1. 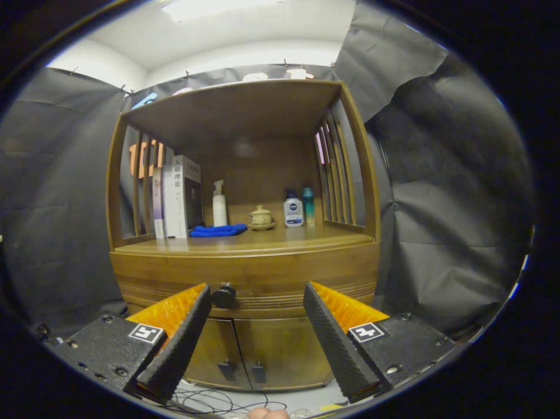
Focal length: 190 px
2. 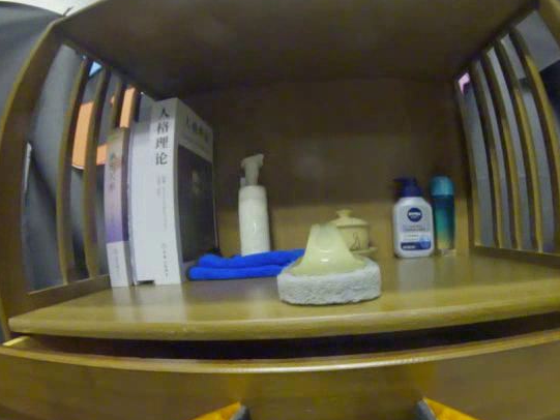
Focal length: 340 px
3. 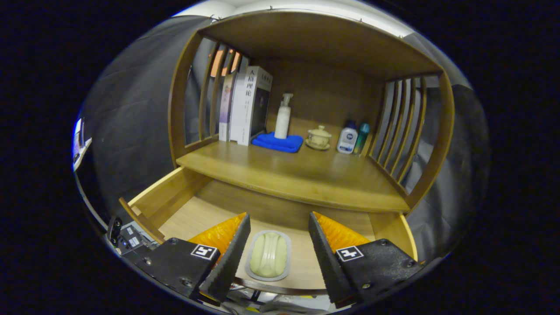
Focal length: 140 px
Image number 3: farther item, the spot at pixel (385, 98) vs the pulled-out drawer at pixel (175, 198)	The spot at pixel (385, 98)
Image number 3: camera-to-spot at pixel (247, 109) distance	356 mm
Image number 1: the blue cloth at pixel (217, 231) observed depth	493 mm
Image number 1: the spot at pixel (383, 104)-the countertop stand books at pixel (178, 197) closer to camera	The countertop stand books at pixel (178, 197)
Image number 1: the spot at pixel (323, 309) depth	101 mm
